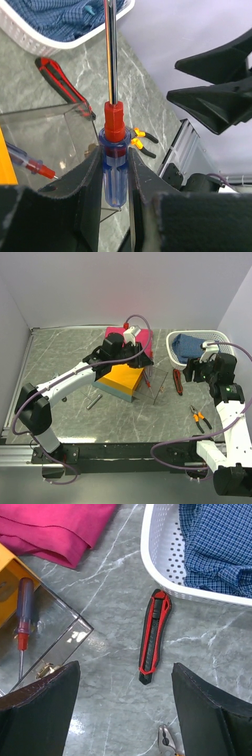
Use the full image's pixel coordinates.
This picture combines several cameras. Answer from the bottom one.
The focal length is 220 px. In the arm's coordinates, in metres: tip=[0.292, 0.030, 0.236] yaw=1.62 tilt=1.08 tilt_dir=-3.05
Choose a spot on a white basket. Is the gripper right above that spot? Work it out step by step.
White basket: pixel (159, 578)
Going straight down, the gripper lands at: (141, 678)
Error right in the picture ~ 0.030 m
Error up in the picture ~ 0.132 m
Picture right, in the arm's axes = (cos(yaw), sin(yaw)) = (cos(1.62), sin(1.62)) = (-0.049, 0.999)
Picture up, in the arm's axes = (-sin(yaw), cos(yaw)) = (-0.999, -0.049)
Move = error right * picture right + error up * picture up = 0.030 * (-0.049, 0.999) + 0.132 * (-0.999, -0.049) = (-0.133, 0.024) m
New position = tip + move = (0.292, 0.030) + (-0.133, 0.024) = (0.159, 0.054) m
Length of the move = sqrt((-0.133)**2 + 0.024**2) = 0.135 m
Lined up (within 0.02 m)? 0.135 >= 0.02, so no
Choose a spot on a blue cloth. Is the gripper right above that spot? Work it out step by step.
Blue cloth: pixel (242, 544)
Going straight down, the gripper lands at: (141, 678)
Error right in the picture ~ 0.160 m
Error up in the picture ~ 0.205 m
Picture right, in the arm's axes = (cos(yaw), sin(yaw)) = (cos(1.62), sin(1.62)) = (-0.049, 0.999)
Picture up, in the arm's axes = (-sin(yaw), cos(yaw)) = (-0.999, -0.049)
Move = error right * picture right + error up * picture up = 0.160 * (-0.049, 0.999) + 0.205 * (-0.999, -0.049) = (-0.213, 0.150) m
New position = tip + move = (0.292, 0.030) + (-0.213, 0.150) = (0.079, 0.180) m
Length of the move = sqrt((-0.213)**2 + 0.150**2) = 0.261 m
Lined up (within 0.02 m)? 0.261 >= 0.02, so no
